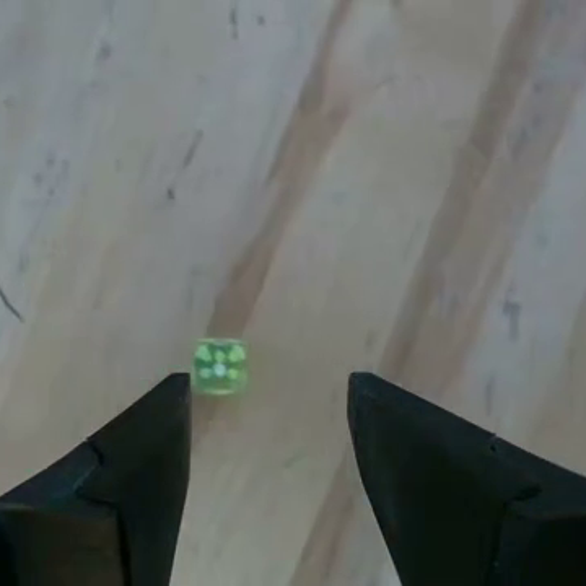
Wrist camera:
[request] Would you mind estimating how wide the tiny green cube is, in millimeters? No need to be exact. Don't use digits.
[reply] fifteen millimetres
[request] Along the viewing direction, how far away is the tiny green cube, in millimeters? No need to be exact. Don't use digits.
[reply] one hundred forty-three millimetres
